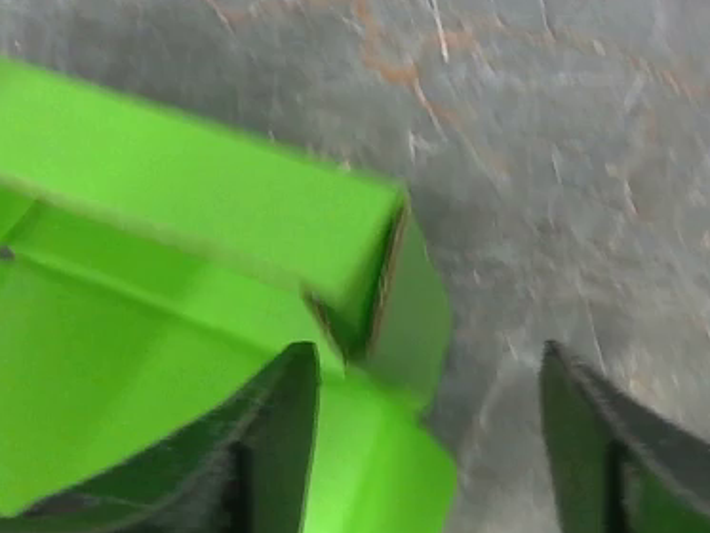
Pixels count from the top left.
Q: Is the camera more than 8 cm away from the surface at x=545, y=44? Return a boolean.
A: True
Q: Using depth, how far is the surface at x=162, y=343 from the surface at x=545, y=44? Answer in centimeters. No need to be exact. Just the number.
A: 12
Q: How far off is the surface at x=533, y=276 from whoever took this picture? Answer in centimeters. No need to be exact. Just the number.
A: 19
